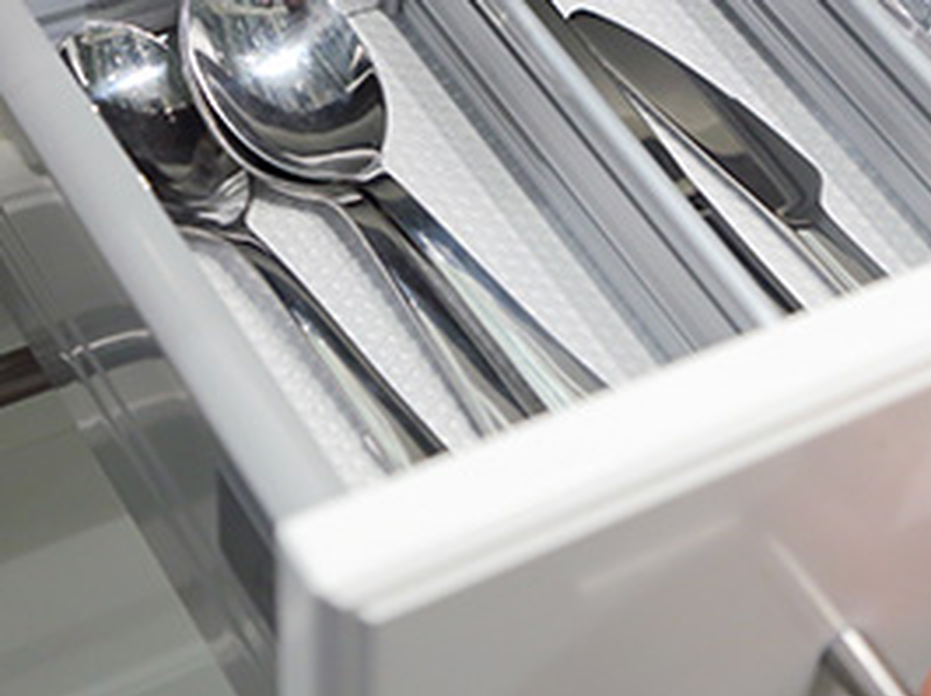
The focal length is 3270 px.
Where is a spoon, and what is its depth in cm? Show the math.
Position in the image: (222, 211)
Edge pixels: (85, 29), (418, 459)
Apparent size = √((418 − 85)² + (459 − 29)²) = 544 px
Physical size ≈ 15.8 cm
Depth = focal length × physical size ÷ apparent size = 3270 × 15.8 ÷ 544 = 95.0 cm
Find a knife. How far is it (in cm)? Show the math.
Position in the image: (733, 145)
Edge pixels: (575, 12), (880, 278)
Apparent size = √((880 − 575)² + (278 − 12)²) = 405 px
Physical size ≈ 12.1 cm
Depth = focal length × physical size ÷ apparent size = 3270 × 12.1 ÷ 405 = 97.7 cm
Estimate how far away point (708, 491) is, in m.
0.732
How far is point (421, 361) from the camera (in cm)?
93.4
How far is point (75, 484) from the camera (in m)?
1.248
